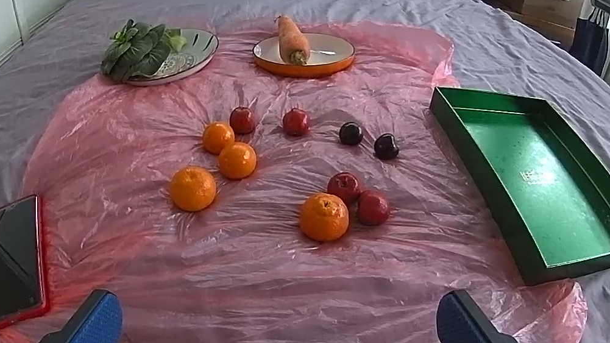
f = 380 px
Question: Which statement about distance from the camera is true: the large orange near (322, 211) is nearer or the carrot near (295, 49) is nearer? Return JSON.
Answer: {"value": "the large orange is nearer"}

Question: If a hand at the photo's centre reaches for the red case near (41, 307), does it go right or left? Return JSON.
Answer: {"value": "left"}

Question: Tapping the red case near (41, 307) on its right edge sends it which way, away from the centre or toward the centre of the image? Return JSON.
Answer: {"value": "away from the centre"}

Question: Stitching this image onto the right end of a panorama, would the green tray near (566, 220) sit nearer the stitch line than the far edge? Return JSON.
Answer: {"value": "no"}

